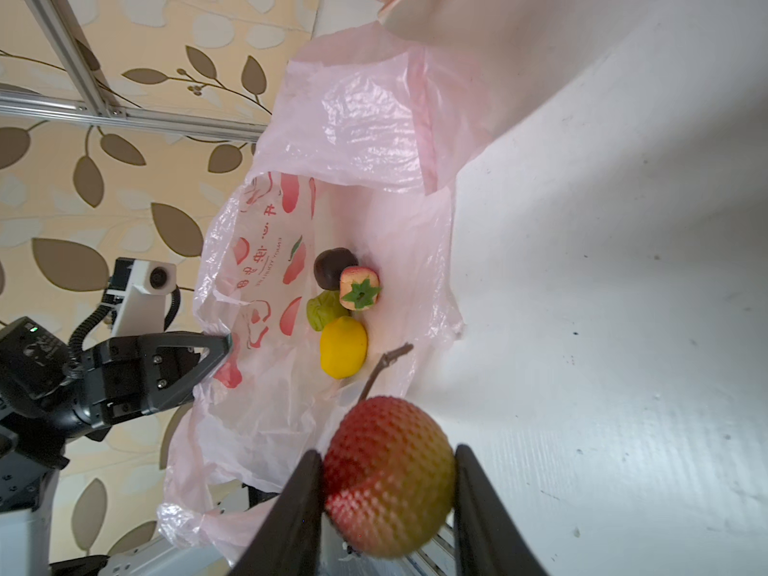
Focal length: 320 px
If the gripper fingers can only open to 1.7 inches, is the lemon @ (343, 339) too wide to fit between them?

Yes.

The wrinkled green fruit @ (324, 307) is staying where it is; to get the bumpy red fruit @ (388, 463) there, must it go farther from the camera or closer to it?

Farther.

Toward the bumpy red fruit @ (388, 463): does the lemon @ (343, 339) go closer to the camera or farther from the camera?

Closer.

